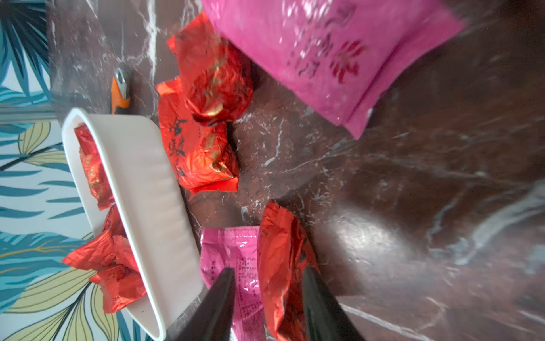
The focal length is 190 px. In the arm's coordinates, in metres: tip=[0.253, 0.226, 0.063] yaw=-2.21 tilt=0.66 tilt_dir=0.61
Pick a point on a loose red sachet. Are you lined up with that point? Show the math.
Loose red sachet: at (280, 260)
Where the gripper would land if it went straight down: (291, 252)
Offset right in the picture ≈ -0.005 m
Offset up in the picture ≈ -0.005 m
Picture right, in the arm's axes = (cos(yaw), sin(yaw)) = (cos(-2.21), sin(-2.21)) = (-0.597, -0.803)
Picture up, in the arm's axes = (-sin(yaw), cos(yaw)) = (0.803, -0.597)
Move = offset right * picture right + offset up * picture up = -0.005 * (-0.597, -0.803) + (-0.005) * (0.803, -0.597) = (-0.001, 0.007) m
Goal = tip + move = (0.253, 0.226) + (-0.001, 0.007) = (0.252, 0.233) m
Distance to move = sqrt((-0.001)^2 + 0.007^2) = 0.007 m
Lined up (within 0.02 m)? 0.007 < 0.02, so yes
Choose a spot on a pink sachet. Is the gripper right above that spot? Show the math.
Pink sachet: at (235, 254)
Where the gripper would land if it went straight down: (291, 252)
Offset right in the picture ≈ -0.055 m
Offset up in the picture ≈ -0.032 m
Picture right, in the arm's axes = (cos(yaw), sin(yaw)) = (cos(-2.21), sin(-2.21)) = (-0.597, -0.803)
Picture up, in the arm's axes = (-sin(yaw), cos(yaw)) = (0.803, -0.597)
Move = offset right * picture right + offset up * picture up = -0.055 * (-0.597, -0.803) + (-0.032) * (0.803, -0.597) = (0.007, 0.063) m
Goal = tip + move = (0.253, 0.226) + (0.007, 0.063) = (0.260, 0.289) m
Distance to move = sqrt(0.007^2 + 0.063^2) = 0.063 m
Lined up (within 0.02 m)? 0.063 >= 0.02, so no
